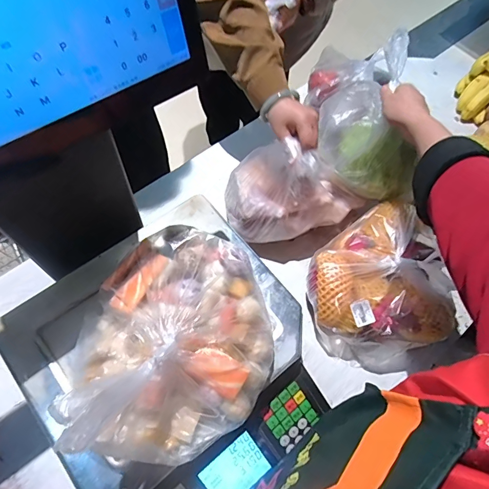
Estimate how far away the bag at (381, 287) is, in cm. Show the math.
Edge pixels: (340, 233), (407, 369)
True span: about 26.4 cm
Span in the image = sqrt((407 - 340)^2 + (369 - 233)^2) = 152 px
Focal length: about 380 px
Distance from the camera = focal length * true span / span in the image = 380 * 26.4 / 152 = 66.0 cm
